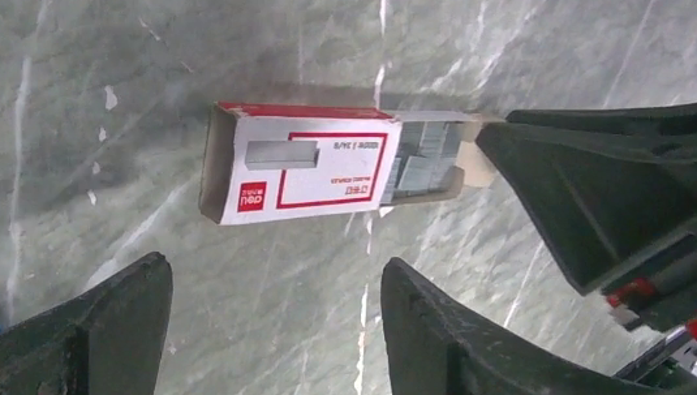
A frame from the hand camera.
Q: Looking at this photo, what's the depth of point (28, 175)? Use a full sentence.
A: The estimated depth of point (28, 175) from the camera is 14.8 cm.
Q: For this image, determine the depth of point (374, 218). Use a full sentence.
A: The distance from the camera to point (374, 218) is 24.5 cm.
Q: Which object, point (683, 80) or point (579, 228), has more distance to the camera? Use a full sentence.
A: From the camera's viewpoint, the farther of point (683, 80) and point (579, 228) is point (683, 80).
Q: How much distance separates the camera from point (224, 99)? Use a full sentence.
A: Point (224, 99) sits 17.8 cm from the camera.
